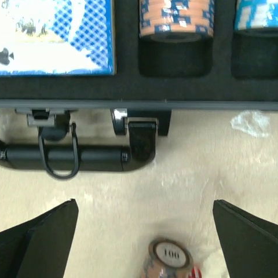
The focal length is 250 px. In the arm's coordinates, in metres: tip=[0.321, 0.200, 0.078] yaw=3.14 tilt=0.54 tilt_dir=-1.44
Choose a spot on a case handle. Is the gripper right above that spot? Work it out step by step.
Case handle: at (64, 155)
Where the gripper would land: (151, 168)
Offset right in the image: about -0.064 m
Offset up in the image: about 0.017 m
Image right, in the arm's axes = (cos(yaw), sin(yaw)) = (cos(3.14), sin(3.14)) = (-1.000, 0.002)
Image up, in the arm's axes = (-sin(yaw), cos(yaw)) = (-0.002, -1.000)
Move = offset right * image right + offset up * image up = -0.064 * (-1.000, 0.002) + 0.017 * (-0.002, -1.000) = (0.064, -0.017) m
Target = tip + move = (0.321, 0.200) + (0.064, -0.017) = (0.385, 0.183) m
Length of the move = sqrt(0.064^2 + (-0.017)^2) = 0.066 m
Lined up (within 0.02 m)? 0.066 >= 0.02, so no
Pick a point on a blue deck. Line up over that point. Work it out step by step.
Blue deck: at (29, 35)
Where the gripper would land: (151, 168)
Offset right in the image: about -0.060 m
Offset up in the image: about 0.094 m
Image right, in the arm's axes = (cos(yaw), sin(yaw)) = (cos(3.14), sin(3.14)) = (-1.000, 0.002)
Image up, in the arm's axes = (-sin(yaw), cos(yaw)) = (-0.002, -1.000)
Move = offset right * image right + offset up * image up = -0.060 * (-1.000, 0.002) + 0.094 * (-0.002, -1.000) = (0.060, -0.094) m
Target = tip + move = (0.321, 0.200) + (0.060, -0.094) = (0.381, 0.106) m
Length of the move = sqrt(0.060^2 + (-0.094)^2) = 0.112 m
Lined up already (within 0.02 m)? 0.112 >= 0.02, so no
